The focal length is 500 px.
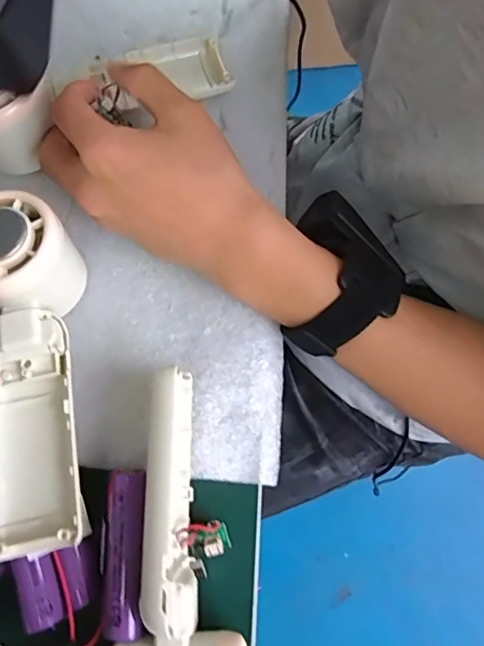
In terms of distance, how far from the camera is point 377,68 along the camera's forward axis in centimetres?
28.6

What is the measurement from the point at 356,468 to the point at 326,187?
0.816 feet

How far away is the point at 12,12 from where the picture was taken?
17.2cm

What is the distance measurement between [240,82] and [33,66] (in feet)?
0.528

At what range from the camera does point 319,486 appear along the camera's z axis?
47.5 centimetres

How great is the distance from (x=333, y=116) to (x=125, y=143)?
0.801 feet

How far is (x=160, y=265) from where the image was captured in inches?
11.40

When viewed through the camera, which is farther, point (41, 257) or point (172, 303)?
point (172, 303)

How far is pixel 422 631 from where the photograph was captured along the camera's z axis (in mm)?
918

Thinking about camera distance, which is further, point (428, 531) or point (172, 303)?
point (428, 531)

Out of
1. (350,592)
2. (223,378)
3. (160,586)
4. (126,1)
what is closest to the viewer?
(160,586)

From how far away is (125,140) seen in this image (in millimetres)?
234

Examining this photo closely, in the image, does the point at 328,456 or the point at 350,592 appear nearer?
the point at 328,456

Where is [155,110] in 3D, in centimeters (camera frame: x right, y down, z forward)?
(-4.4, -10.7, 24.3)

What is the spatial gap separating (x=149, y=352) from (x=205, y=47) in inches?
7.85

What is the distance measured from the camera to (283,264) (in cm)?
24.3

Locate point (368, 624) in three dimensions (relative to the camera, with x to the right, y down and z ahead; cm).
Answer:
(21.1, 50.8, 91.8)

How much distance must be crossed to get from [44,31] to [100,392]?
17.1 cm

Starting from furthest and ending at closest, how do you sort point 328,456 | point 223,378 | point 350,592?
point 350,592
point 328,456
point 223,378

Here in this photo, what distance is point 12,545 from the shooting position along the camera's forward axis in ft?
0.713

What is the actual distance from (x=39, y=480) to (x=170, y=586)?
7.6 cm

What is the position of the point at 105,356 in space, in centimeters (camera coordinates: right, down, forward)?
(-7.5, 1.7, 27.2)

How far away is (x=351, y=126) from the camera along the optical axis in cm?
41.1
